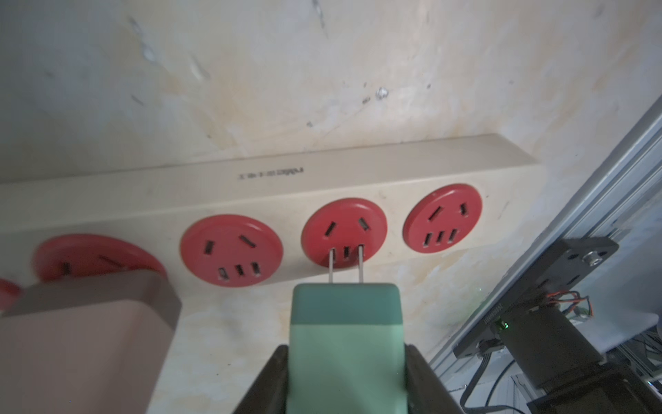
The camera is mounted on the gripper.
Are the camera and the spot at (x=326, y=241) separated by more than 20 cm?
no
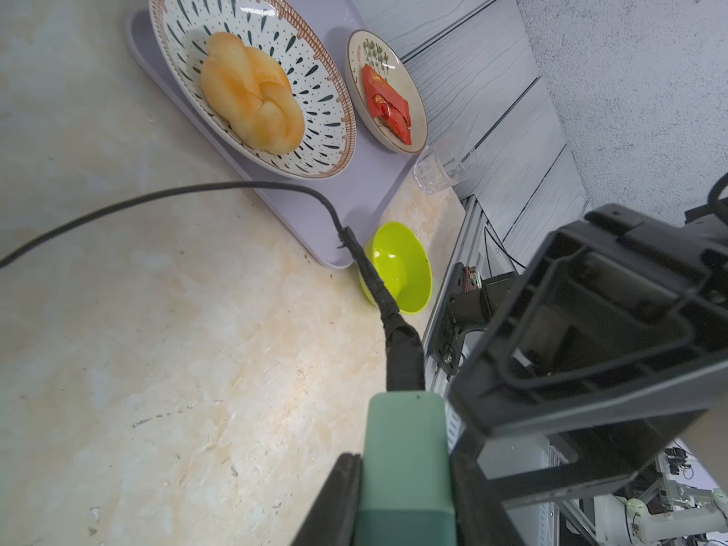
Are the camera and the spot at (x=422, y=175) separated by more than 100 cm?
no
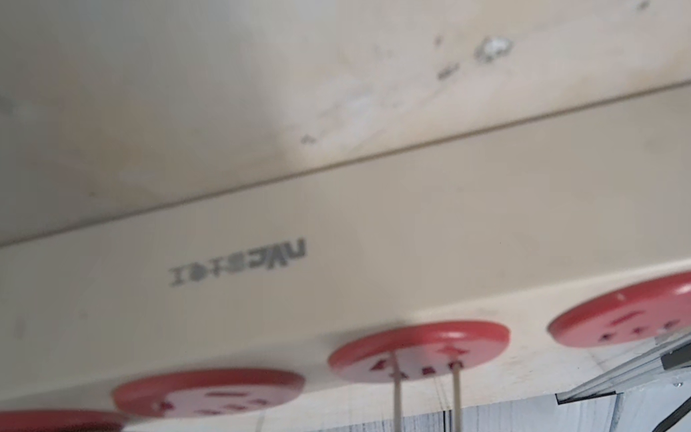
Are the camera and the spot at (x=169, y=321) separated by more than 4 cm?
yes
